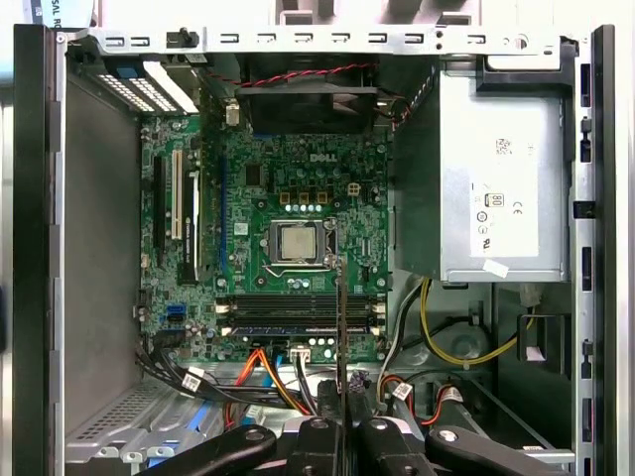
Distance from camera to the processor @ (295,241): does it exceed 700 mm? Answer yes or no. no
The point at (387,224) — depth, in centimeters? 38.9 cm
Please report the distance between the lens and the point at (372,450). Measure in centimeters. 9.8 cm
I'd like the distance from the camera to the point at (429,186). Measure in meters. 0.271 m
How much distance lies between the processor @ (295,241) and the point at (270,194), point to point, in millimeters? 53 mm
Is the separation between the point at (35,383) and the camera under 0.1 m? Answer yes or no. no
